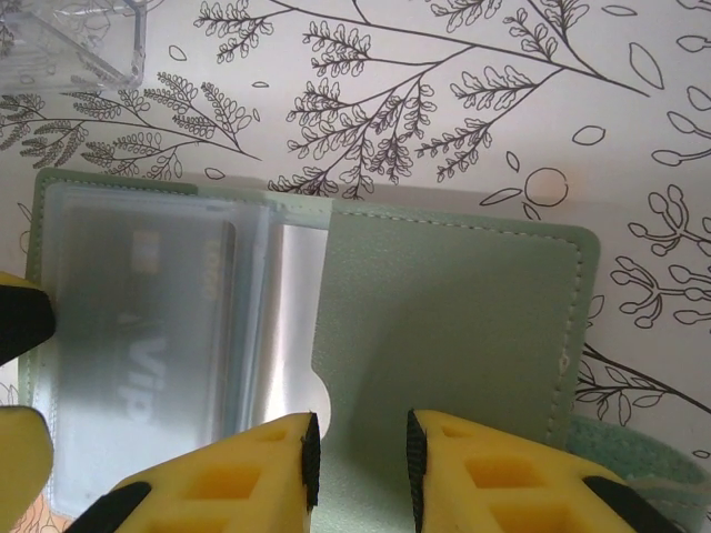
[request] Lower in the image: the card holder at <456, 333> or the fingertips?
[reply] the fingertips
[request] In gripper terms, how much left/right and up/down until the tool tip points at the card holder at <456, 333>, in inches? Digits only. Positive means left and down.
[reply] [-0.8, -0.7]
